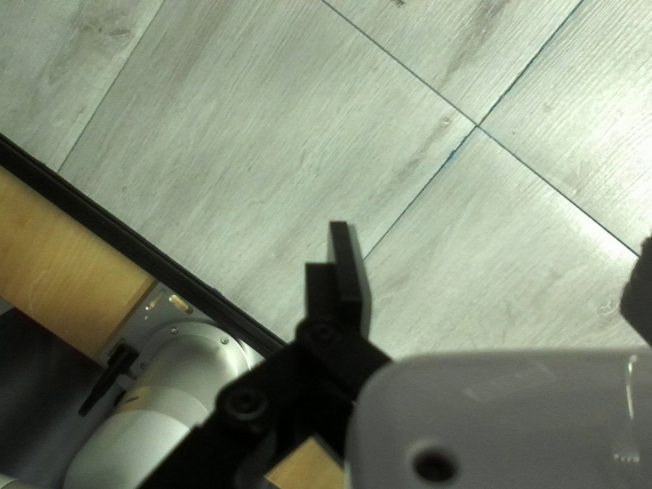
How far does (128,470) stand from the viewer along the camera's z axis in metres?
0.307

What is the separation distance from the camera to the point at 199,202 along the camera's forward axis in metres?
0.494

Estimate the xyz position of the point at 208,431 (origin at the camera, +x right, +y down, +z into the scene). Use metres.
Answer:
(-0.023, 0.036, 0.092)

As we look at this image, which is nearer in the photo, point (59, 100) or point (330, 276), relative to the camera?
point (330, 276)

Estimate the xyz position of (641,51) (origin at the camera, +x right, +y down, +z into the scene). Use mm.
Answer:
(284, -174, 459)

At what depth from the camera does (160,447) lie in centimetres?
33.2

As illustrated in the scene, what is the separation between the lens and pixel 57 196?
481 mm

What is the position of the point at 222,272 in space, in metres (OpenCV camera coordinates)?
(-0.110, 0.030, 0.511)

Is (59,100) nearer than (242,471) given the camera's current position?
No

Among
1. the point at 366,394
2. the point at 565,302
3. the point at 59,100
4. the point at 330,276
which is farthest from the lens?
the point at 565,302

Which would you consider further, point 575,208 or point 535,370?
point 575,208

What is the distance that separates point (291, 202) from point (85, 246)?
22.6 centimetres

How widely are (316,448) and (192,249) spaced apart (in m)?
0.267

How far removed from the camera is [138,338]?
1.724 ft

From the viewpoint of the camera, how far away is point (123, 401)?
37.7 centimetres

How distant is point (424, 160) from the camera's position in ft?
1.584

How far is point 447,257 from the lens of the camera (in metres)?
0.505

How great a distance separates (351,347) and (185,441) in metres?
0.037

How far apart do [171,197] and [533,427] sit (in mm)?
468

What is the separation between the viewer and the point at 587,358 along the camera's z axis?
0.083 meters

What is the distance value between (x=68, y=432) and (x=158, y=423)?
18.17 inches

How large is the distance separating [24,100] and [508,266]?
51.5cm

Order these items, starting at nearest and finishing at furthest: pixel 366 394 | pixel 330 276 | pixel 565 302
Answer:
pixel 366 394, pixel 330 276, pixel 565 302
